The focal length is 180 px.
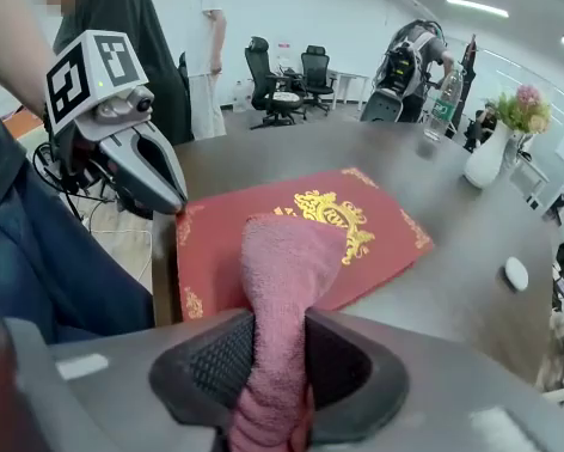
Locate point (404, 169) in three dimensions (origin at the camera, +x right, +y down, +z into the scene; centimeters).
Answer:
(30.1, -13.7, 38.2)

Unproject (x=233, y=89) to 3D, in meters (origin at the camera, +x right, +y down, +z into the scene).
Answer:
(-0.792, -2.244, 2.464)

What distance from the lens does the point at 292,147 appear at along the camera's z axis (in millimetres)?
400

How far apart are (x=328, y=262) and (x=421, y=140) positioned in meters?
0.751

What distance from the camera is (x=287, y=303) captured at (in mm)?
97

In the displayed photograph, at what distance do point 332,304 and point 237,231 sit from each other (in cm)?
11.4

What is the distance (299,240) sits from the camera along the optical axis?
113 mm

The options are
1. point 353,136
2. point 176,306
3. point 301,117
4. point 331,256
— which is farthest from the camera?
point 301,117

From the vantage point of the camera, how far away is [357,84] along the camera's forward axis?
2.954 meters

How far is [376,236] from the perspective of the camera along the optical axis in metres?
0.185

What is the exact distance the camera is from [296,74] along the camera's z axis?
1883 mm

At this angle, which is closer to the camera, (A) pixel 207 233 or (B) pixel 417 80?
(A) pixel 207 233

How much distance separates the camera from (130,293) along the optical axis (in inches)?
10.79

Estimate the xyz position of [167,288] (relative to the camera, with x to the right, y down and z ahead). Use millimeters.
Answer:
(-128, 72, 178)

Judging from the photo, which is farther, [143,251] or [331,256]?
[143,251]

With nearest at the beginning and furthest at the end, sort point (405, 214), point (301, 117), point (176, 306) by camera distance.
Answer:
point (176, 306) → point (405, 214) → point (301, 117)

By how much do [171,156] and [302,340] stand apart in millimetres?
224

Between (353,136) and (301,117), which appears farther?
(301,117)

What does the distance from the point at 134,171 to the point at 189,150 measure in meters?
0.289

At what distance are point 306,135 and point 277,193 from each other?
31.5 cm

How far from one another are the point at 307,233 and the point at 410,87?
1763 mm

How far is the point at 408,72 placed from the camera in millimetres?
982

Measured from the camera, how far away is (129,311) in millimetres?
255
